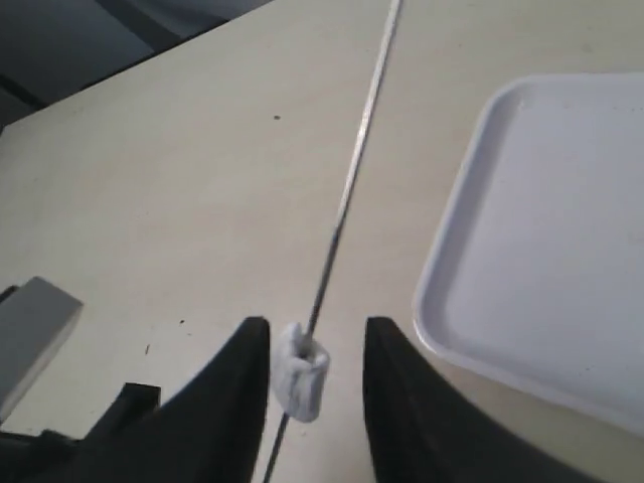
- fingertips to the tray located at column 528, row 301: 197 millimeters
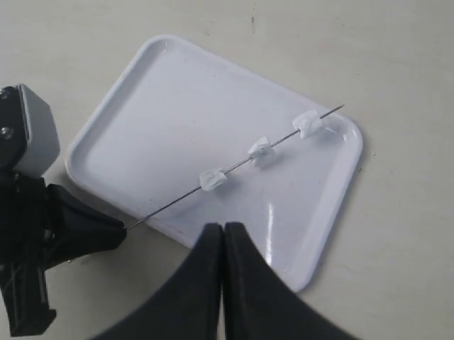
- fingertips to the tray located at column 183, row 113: 274 millimeters
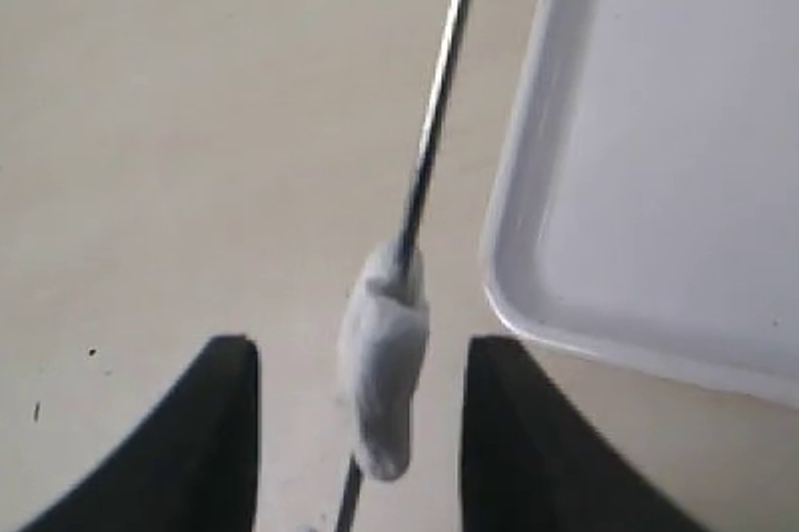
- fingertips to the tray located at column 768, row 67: 235 millimeters
